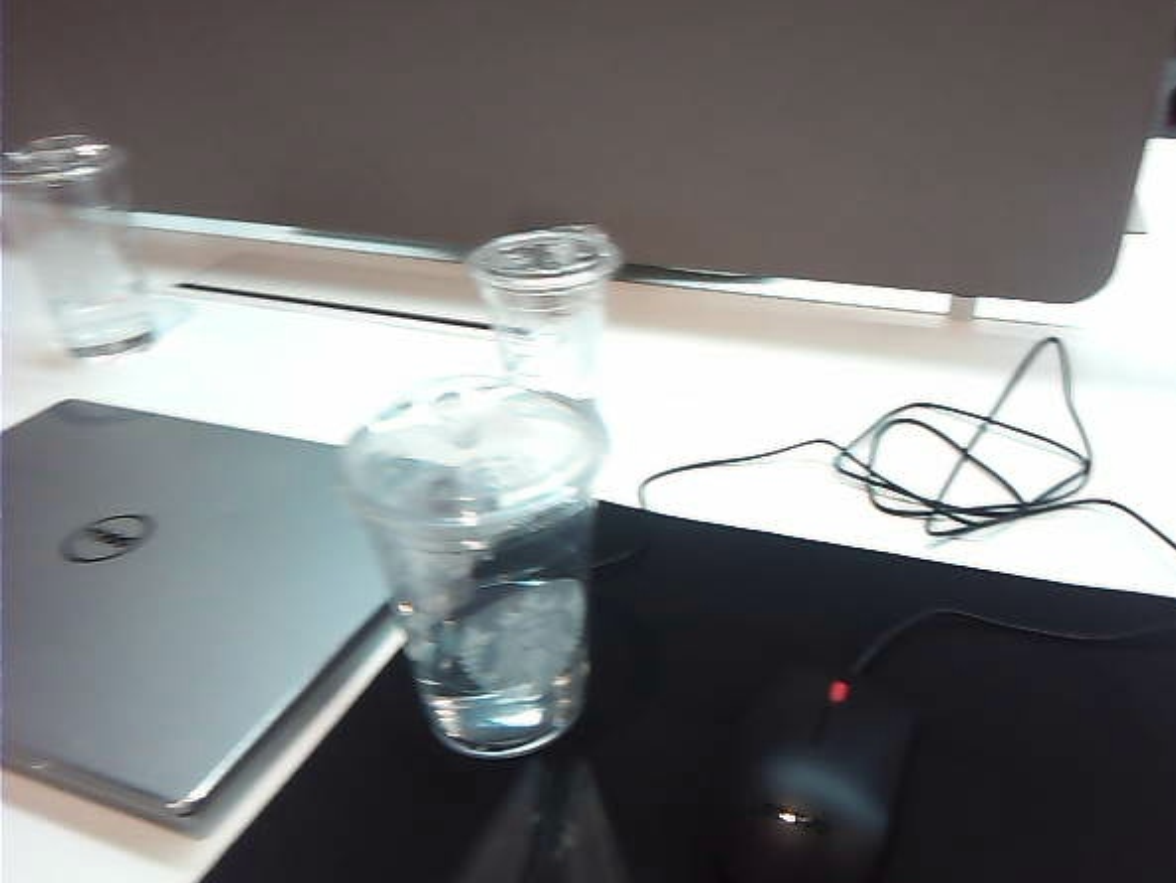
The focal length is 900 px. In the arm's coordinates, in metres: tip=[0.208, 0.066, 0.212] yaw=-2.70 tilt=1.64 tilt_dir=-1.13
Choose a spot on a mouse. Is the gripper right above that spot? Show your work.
Mouse: at (814, 776)
Where the gripper would land: below the picture
Error right in the picture ≈ 0.060 m
Error up in the picture ≈ 0.151 m
Picture right, in the arm's axes = (cos(yaw), sin(yaw)) = (cos(-2.70), sin(-2.70)) = (-0.904, -0.427)
Picture up, in the arm's axes = (-sin(yaw), cos(yaw)) = (0.427, -0.904)
Move = error right * picture right + error up * picture up = 0.060 * (-0.904, -0.427) + 0.151 * (0.427, -0.904) = (0.010, -0.162) m
New position = tip + move = (0.208, 0.066) + (0.010, -0.162) = (0.218, -0.096) m
Length of the move = sqrt(0.010^2 + (-0.162)^2) = 0.162 m
Lined up (within 0.02 m)? 0.162 >= 0.02, so no
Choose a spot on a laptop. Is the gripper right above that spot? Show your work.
Laptop: at (191, 574)
Where the gripper would land: below the picture
Error right in the picture ≈ -0.216 m
Error up in the picture ≈ 0.283 m
Picture right, in the arm's axes = (cos(yaw), sin(yaw)) = (cos(-2.70), sin(-2.70)) = (-0.904, -0.427)
Picture up, in the arm's axes = (-sin(yaw), cos(yaw)) = (0.427, -0.904)
Move = error right * picture right + error up * picture up = -0.216 * (-0.904, -0.427) + 0.283 * (0.427, -0.904) = (0.316, -0.164) m
New position = tip + move = (0.208, 0.066) + (0.316, -0.164) = (0.524, -0.098) m
Length of the move = sqrt(0.316^2 + (-0.164)^2) = 0.356 m
Lined up (within 0.02 m)? 0.356 >= 0.02, so no
